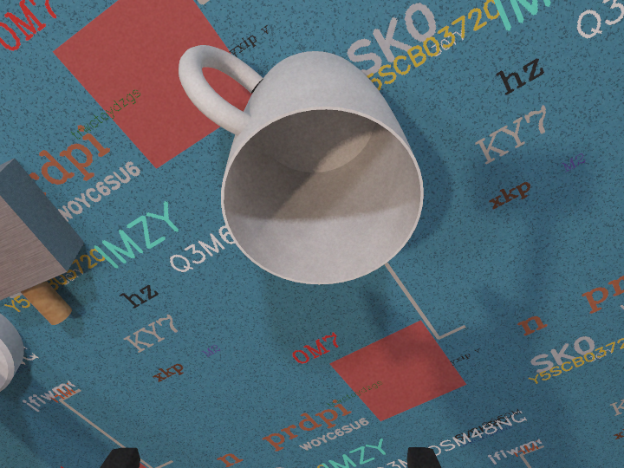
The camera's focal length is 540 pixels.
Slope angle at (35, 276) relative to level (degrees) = 0
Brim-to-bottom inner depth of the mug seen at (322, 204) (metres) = 0.102
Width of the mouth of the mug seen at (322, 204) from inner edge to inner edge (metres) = 0.082
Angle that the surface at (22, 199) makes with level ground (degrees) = 90
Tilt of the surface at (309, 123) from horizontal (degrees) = 0
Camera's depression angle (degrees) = 58
